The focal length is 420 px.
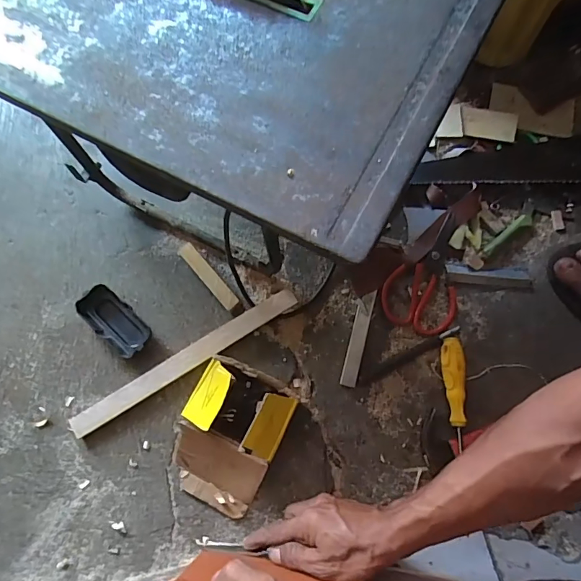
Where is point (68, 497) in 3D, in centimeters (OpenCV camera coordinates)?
(-27.5, 25.7, 52.0)

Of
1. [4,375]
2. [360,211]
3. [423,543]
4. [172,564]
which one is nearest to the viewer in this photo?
[360,211]

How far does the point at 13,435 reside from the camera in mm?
542

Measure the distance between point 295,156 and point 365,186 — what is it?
65 mm

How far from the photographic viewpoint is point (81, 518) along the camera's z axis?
0.514 meters

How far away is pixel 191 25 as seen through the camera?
0.403 m

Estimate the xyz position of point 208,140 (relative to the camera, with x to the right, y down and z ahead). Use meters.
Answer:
(-0.072, -0.132, 0.368)

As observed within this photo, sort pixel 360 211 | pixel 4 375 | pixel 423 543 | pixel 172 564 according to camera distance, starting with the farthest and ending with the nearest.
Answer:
1. pixel 4 375
2. pixel 172 564
3. pixel 423 543
4. pixel 360 211

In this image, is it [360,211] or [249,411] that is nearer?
[360,211]

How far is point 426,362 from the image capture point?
0.547 m

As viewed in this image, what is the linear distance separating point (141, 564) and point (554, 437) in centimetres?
47.0

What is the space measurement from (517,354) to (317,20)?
0.458m

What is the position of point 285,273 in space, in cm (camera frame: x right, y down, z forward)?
(-0.8, -2.4, 58.3)

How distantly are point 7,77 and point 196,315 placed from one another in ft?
1.063

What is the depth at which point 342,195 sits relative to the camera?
13.69 inches

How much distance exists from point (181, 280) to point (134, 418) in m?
0.190

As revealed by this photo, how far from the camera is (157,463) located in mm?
528

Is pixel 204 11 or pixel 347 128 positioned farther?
pixel 204 11

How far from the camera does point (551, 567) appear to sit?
0.469m

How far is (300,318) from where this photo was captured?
565 mm

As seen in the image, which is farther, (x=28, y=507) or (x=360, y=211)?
(x=28, y=507)

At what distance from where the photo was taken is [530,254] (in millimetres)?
583

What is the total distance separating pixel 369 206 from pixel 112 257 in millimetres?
409
